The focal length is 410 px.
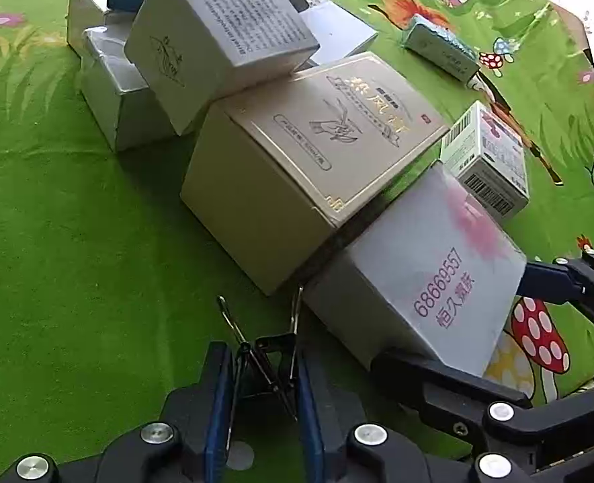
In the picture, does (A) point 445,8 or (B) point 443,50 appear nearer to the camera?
(B) point 443,50

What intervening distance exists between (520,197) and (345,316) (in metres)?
0.128

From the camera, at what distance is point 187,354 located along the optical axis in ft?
0.407

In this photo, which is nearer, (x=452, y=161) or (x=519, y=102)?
(x=452, y=161)

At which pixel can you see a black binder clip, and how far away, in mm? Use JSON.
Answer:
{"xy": [267, 372], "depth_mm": 119}

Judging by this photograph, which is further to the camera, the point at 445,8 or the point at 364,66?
the point at 445,8

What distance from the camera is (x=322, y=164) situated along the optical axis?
118 mm

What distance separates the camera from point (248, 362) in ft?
0.408

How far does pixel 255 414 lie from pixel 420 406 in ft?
0.170

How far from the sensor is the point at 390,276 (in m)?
0.129

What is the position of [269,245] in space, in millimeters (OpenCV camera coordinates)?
(-9, 1, 130)

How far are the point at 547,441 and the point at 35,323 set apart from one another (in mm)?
150

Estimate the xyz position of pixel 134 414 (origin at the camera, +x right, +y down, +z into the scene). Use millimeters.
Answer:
(-47, 51, 107)

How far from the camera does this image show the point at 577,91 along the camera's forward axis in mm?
361

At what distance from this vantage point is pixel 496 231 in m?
0.170

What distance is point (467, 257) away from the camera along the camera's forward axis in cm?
15.1

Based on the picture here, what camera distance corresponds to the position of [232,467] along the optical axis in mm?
112

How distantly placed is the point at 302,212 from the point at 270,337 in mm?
43

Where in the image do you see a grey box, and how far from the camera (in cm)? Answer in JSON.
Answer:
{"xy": [220, 36], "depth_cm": 10.0}
